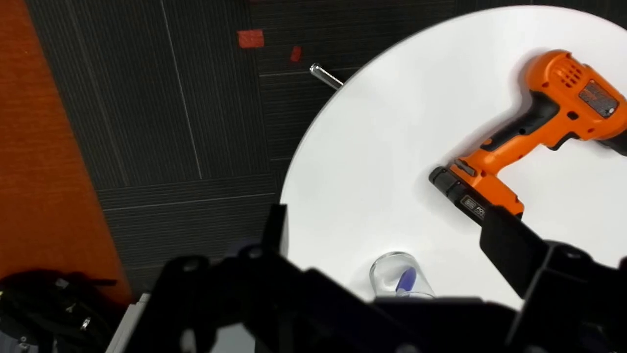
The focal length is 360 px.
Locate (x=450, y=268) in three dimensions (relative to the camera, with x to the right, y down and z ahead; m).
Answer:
(0.213, 0.146, 0.571)

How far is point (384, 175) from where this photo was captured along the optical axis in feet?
1.589

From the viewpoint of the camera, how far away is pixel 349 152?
463mm

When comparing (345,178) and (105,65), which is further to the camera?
(105,65)

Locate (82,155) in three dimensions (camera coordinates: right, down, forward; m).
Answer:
(-0.728, -0.067, 1.119)

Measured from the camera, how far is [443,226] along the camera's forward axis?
0.534 m

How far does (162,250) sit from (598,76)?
1302 millimetres

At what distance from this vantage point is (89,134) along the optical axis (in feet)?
3.587

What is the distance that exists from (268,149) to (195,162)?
0.239 m

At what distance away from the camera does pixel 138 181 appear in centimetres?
117.2

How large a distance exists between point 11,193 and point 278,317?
1.438 meters

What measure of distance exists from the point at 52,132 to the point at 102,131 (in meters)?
0.144

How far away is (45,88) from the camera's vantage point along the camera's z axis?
40.41 inches

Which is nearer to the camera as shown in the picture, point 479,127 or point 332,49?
point 479,127

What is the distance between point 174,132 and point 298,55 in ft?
1.469

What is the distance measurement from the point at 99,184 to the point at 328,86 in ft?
2.634

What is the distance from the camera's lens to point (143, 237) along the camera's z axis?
4.149 feet

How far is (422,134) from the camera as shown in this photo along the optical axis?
1.516 feet

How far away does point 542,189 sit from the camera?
0.519 meters

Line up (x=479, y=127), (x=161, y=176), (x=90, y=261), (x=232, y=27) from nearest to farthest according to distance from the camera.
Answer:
1. (x=479, y=127)
2. (x=232, y=27)
3. (x=161, y=176)
4. (x=90, y=261)

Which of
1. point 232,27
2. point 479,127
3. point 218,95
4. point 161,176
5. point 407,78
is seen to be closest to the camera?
point 407,78

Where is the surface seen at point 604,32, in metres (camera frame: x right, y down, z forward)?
(0.336, -0.169, 0.420)

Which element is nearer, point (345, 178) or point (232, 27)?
point (345, 178)
